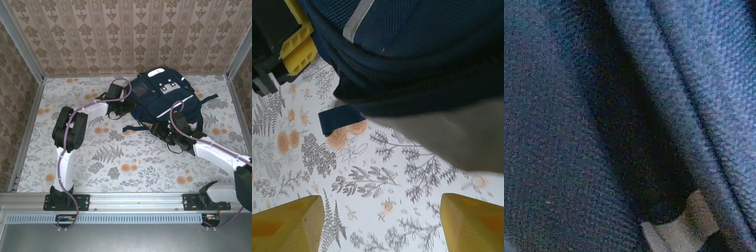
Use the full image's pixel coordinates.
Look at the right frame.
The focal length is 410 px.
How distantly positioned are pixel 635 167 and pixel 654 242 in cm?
1.9

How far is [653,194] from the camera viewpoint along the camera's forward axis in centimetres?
8.1

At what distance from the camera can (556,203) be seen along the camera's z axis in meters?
0.07

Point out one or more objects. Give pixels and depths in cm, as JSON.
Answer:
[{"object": "student bag", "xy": [566, 89], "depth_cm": 6.8}]

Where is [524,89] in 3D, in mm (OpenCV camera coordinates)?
(-17, -6, 66)

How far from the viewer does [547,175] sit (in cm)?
6.8

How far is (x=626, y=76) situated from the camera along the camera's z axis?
7.5 cm

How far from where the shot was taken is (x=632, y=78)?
0.07 meters

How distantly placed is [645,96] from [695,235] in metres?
0.03

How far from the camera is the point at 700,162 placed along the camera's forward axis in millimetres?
73

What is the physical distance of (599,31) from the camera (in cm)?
7.2

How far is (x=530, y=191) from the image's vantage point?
68 millimetres

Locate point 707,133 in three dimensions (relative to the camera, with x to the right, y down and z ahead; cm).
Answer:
(1.3, 0.1, 7.1)

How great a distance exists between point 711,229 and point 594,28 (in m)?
0.05

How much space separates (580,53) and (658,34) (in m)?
0.01
